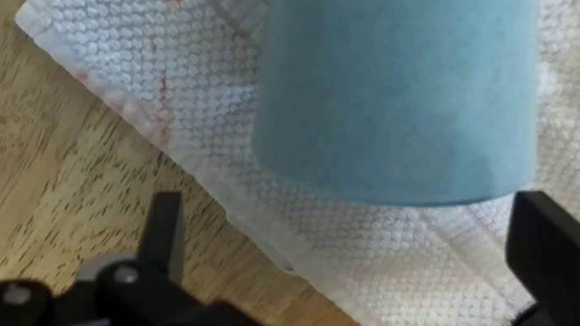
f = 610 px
Where along the depth axis is the surface at (467, 24), counting from the camera? Tell me briefly.
15.9cm.
Need depth of the cup @ (405, 27) from the camera. Tell me briefly. If something is missing from the image, reply unknown.
Close to 15.8cm.
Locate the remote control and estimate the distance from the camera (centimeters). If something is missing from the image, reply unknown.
unknown
How far is the surface at (457, 169) from me, looking through this camera? Tell me briefly.
Around 16.3cm.
